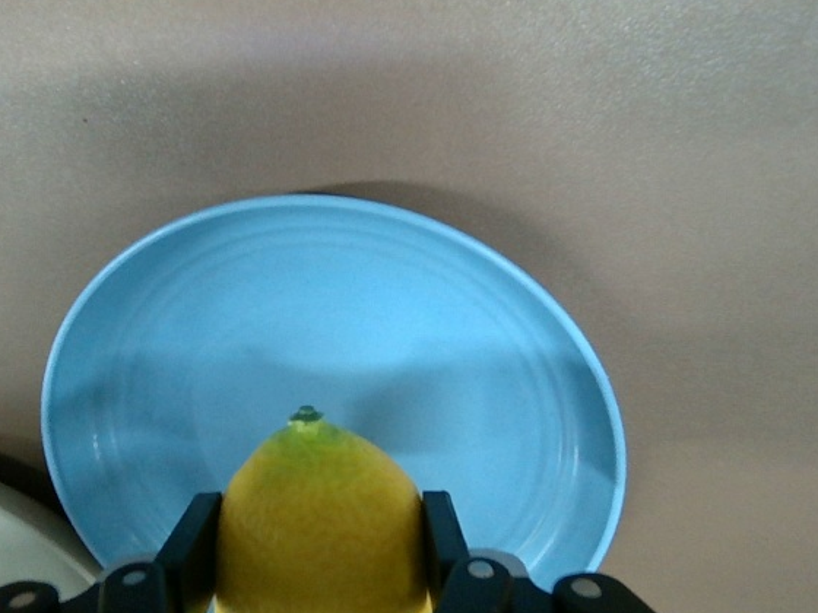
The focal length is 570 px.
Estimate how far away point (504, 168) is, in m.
0.173
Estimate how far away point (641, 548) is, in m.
0.222
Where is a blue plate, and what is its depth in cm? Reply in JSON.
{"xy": [361, 310], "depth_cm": 18.8}
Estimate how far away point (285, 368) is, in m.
0.201
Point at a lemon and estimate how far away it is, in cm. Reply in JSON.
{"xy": [319, 533], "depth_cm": 12.9}
